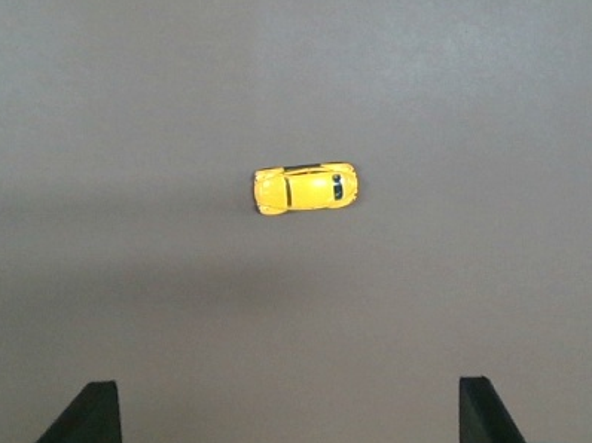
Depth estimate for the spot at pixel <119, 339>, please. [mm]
It's about 648 millimeters away.

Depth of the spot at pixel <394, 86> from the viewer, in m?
It's 0.578 meters away.

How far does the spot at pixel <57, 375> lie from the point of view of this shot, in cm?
The spot at pixel <57, 375> sits about 66.0 centimeters away.

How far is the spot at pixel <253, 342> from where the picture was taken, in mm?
Its depth is about 639 millimeters.

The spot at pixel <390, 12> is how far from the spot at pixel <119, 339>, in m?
Around 0.452 meters.

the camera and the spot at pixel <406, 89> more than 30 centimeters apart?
Yes

